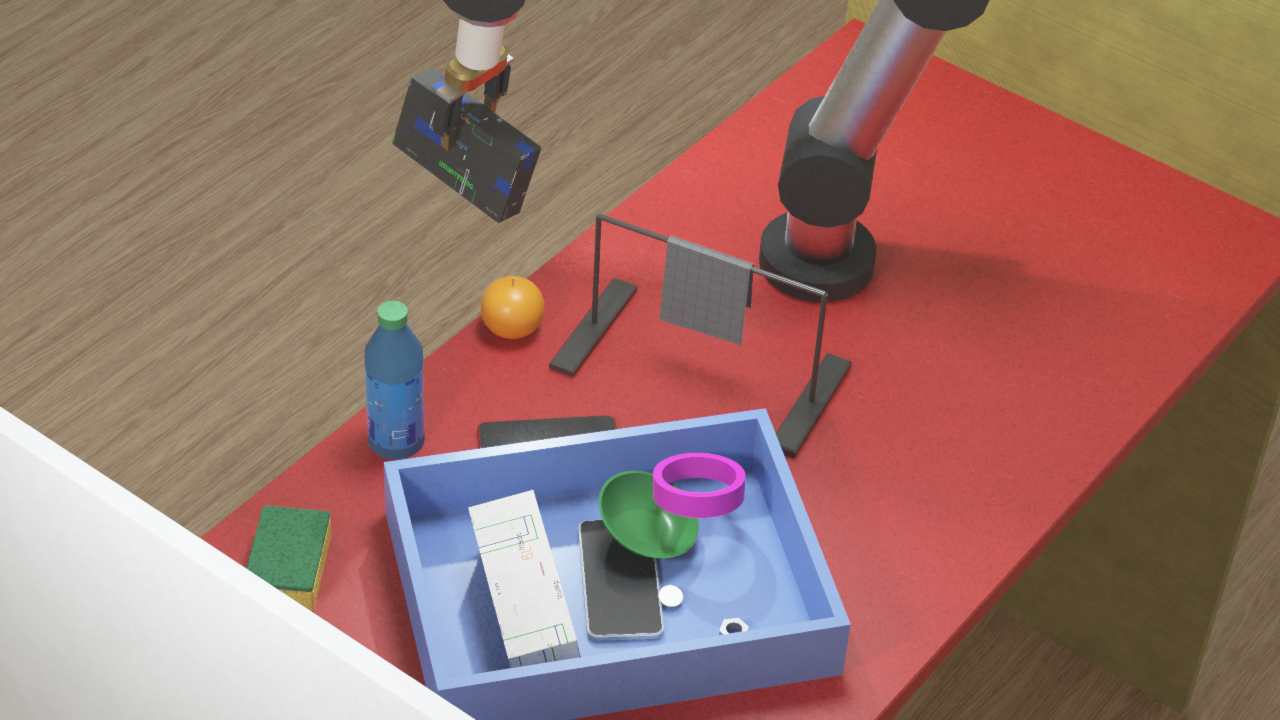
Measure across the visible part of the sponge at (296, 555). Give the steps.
Actual size ≈ 7.5 cm
Endpoints: (252, 545), (324, 562)
Size in pixels = √((324 - 252)² + (562 - 545)²) = 74 px
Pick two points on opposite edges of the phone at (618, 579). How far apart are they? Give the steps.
Actual size ≈ 7.4 cm
Endpoints: (583, 582), (657, 576)
Size in pixels = √((657 - 583)² + (582 - 576)²) = 74 px
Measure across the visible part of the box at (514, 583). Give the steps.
Actual size ≈ 6.4 cm
Endpoints: (491, 590), (556, 573)
Size in pixels = √((556 - 491)² + (590 - 573)²) = 67 px
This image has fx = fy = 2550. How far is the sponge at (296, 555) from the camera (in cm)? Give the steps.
Depth = focal length × actual size / size in pixels = 2550 × 7.5 / 74 = 258.4 cm
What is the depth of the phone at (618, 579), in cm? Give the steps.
Depth = focal length × actual size / size in pixels = 2550 × 7.4 / 74 = 255.0 cm
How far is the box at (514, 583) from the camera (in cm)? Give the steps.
Depth = focal length × actual size / size in pixels = 2550 × 6.4 / 67 = 243.6 cm
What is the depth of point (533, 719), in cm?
242.5
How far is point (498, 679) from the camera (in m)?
2.375
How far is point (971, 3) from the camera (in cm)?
259.2
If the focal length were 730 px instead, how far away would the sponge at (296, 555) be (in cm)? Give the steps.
Depth = focal length × actual size / size in pixels = 730 × 7.5 / 74 = 74.0 cm
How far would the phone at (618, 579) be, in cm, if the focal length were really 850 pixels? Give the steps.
Depth = focal length × actual size / size in pixels = 850 × 7.4 / 74 = 85.0 cm
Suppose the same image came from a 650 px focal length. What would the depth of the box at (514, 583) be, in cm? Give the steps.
Depth = focal length × actual size / size in pixels = 650 × 6.4 / 67 = 62.1 cm
